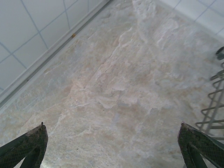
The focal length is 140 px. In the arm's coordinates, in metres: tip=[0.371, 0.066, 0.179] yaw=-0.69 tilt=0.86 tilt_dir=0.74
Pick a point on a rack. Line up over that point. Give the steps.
Rack: at (213, 105)
Spot straight below the gripper: (98, 135)
Offset right in the picture: about 0.258 m
Offset up in the picture: about 0.063 m
Picture right, in the arm's axes = (cos(yaw), sin(yaw)) = (cos(-0.69), sin(-0.69)) = (0.771, -0.637)
Picture up, in the arm's axes = (-sin(yaw), cos(yaw)) = (0.637, 0.771)
Move = offset right * picture right + offset up * picture up = 0.258 * (0.771, -0.637) + 0.063 * (0.637, 0.771) = (0.239, -0.116) m
Goal = tip + move = (0.371, 0.066) + (0.239, -0.116) = (0.610, -0.050) m
Length of the move = sqrt(0.239^2 + (-0.116)^2) = 0.266 m
Lined up before moving (within 0.02 m)? 0.266 >= 0.02, so no
